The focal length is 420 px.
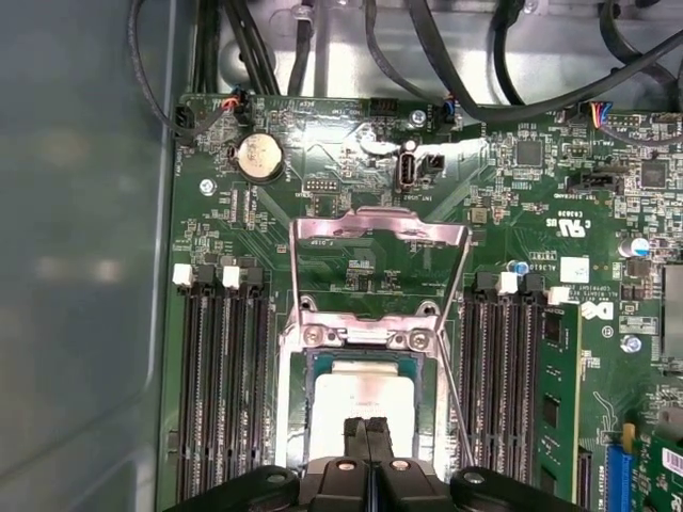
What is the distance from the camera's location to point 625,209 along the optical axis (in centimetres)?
19.4

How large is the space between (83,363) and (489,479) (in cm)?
12.5

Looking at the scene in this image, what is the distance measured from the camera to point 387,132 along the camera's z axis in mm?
195

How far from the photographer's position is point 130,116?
15.9cm

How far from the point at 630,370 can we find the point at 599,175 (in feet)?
0.295

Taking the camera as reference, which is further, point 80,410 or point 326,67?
point 326,67

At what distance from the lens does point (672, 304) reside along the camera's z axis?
18.8 cm

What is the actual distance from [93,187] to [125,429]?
3.74 inches

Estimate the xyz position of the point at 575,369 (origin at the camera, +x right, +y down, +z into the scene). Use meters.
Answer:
(0.089, 0.041, 0.159)

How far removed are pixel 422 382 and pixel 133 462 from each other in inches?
5.00

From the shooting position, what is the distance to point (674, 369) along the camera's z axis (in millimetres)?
191

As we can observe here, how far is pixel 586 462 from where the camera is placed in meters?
0.180

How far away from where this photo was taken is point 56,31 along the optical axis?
0.372 ft

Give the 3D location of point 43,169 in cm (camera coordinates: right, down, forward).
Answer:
(-7.9, -2.5, 11.2)

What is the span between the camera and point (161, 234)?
18.8cm

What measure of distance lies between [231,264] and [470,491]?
134mm

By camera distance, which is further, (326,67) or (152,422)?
(326,67)

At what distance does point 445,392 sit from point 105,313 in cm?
14.2

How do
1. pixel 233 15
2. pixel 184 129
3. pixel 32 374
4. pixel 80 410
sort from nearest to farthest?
pixel 32 374, pixel 80 410, pixel 184 129, pixel 233 15

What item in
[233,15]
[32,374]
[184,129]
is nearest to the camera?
[32,374]

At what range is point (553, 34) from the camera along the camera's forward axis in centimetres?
21.0

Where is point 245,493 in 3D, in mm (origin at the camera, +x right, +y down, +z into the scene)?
(-20, 50, 90)
